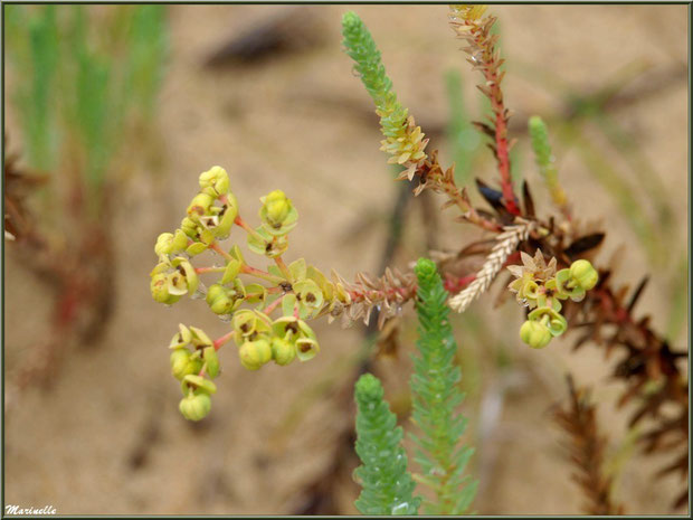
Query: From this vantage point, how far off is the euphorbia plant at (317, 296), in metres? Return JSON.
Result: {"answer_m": 0.180}
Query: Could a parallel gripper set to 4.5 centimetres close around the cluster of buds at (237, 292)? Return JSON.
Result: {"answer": true}
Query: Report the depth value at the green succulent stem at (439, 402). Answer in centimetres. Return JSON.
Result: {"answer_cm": 20.5}
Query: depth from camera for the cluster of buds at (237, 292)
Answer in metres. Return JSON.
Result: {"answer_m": 0.180}
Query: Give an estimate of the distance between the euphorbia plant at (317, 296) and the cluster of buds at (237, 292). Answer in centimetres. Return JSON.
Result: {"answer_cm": 1.2}
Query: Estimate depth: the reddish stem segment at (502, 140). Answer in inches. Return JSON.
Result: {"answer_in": 8.0}
